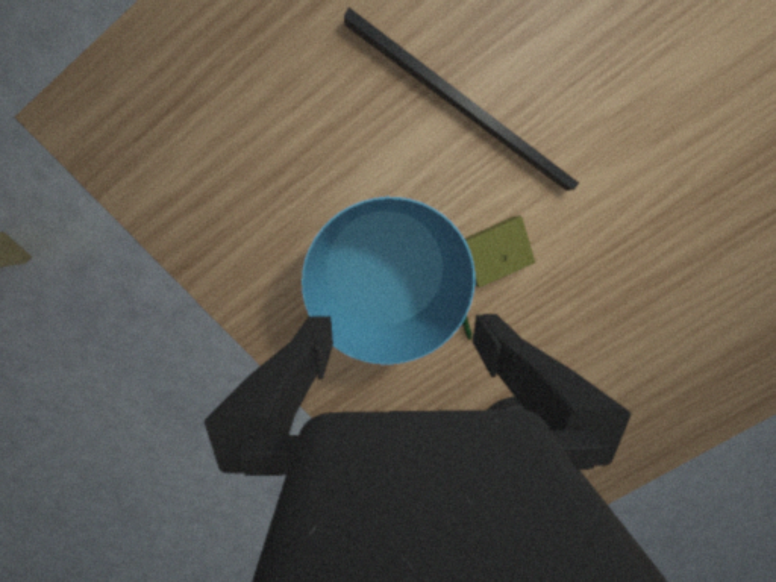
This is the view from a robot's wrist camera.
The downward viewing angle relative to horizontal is 73°.
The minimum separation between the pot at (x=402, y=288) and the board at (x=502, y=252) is 0.016 m.
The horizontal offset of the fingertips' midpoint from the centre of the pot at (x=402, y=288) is 0.008 m.
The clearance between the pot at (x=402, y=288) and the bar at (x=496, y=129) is 0.099 m.
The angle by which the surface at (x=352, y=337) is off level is 83°.
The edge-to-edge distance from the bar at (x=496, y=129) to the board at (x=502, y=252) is 0.049 m.
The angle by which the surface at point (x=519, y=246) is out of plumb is 90°.
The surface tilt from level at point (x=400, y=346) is 85°.
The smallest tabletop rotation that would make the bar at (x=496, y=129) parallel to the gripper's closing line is 31°.
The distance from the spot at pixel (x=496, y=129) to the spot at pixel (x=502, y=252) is 0.116 m.
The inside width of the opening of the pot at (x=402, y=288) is 0.143 m.
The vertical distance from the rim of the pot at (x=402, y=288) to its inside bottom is 0.066 m.
